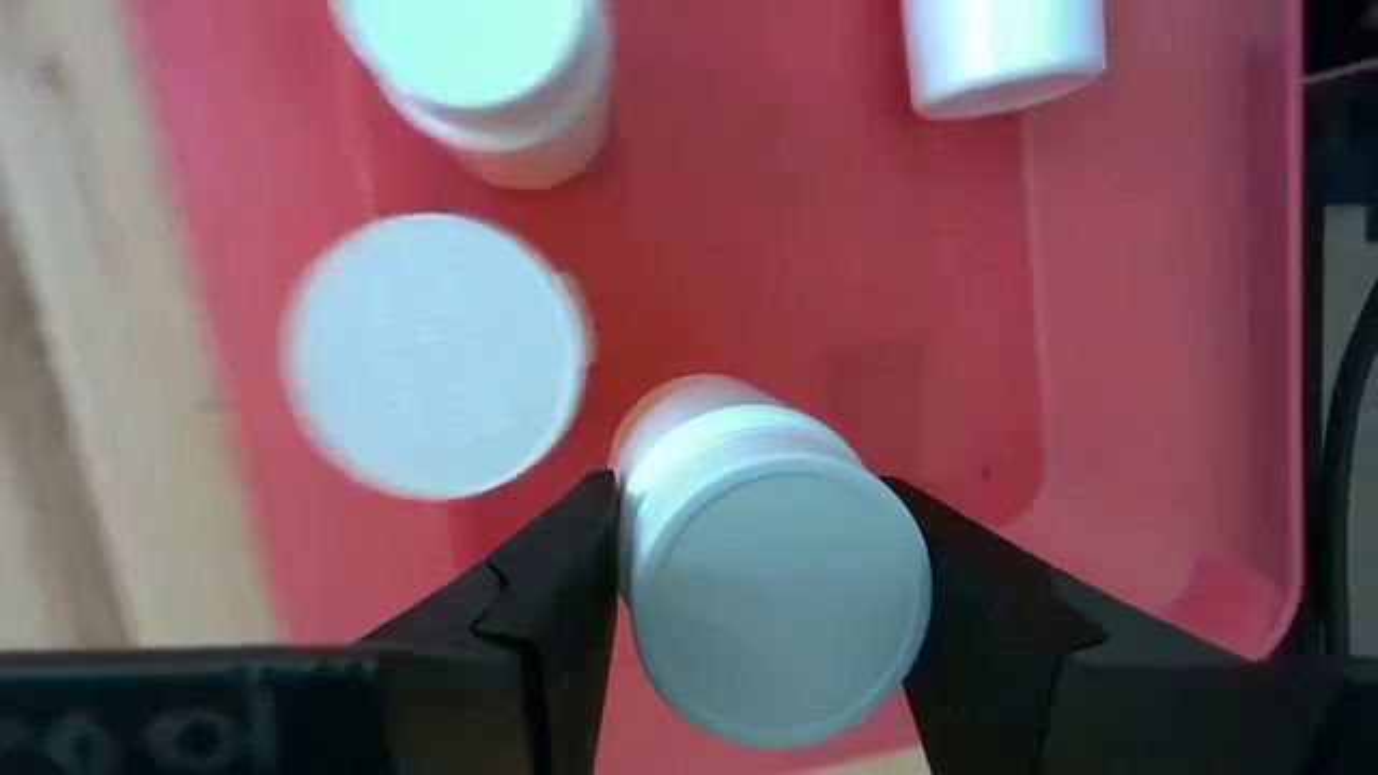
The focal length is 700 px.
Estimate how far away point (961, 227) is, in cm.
18.9
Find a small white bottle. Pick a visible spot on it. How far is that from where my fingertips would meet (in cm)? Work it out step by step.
Where the fingertips would meet: pixel (759, 515), depth ≈ 11.0 cm
Small white bottle: pixel (1006, 54), depth ≈ 14.4 cm
Ahead = object depth - fingertip depth = 14.4 - 11.0 = 3.4 cm
Right of the fingertips ≈ 5.5 cm
Down from the fingertips ≈ -9.0 cm
Total distance = √(ahead² + right² + down²) = √(3.4² + 5.5² + (-9.0)²) = 11.1 cm
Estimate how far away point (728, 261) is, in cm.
18.4
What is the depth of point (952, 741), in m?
0.079
